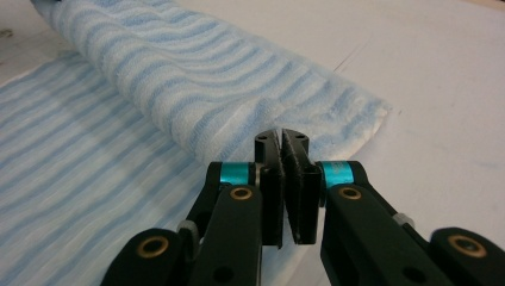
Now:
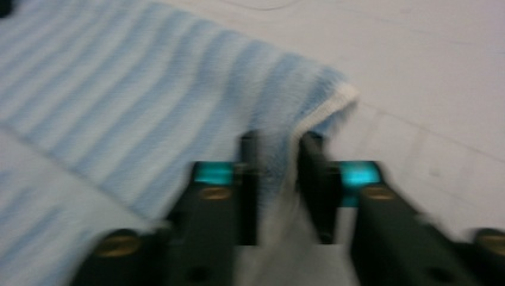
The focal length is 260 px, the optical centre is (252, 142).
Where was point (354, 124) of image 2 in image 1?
hidden
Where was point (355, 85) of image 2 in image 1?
hidden
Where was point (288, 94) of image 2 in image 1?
hidden
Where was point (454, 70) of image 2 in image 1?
[430, 172]
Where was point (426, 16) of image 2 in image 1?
[412, 121]
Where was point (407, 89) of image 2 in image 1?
[392, 183]
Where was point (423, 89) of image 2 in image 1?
[404, 185]
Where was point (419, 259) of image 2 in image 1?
on the gripper
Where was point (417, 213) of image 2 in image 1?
on the gripper
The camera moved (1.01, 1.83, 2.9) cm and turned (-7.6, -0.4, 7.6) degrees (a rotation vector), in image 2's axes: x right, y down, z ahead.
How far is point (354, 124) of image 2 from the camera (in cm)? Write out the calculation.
Match in image 1: hidden, so can't triangulate
Depth by eye ~ 11.6 cm
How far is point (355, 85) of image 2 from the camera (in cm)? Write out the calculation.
Match in image 1: hidden, so can't triangulate
Depth by eye ~ 12.8 cm
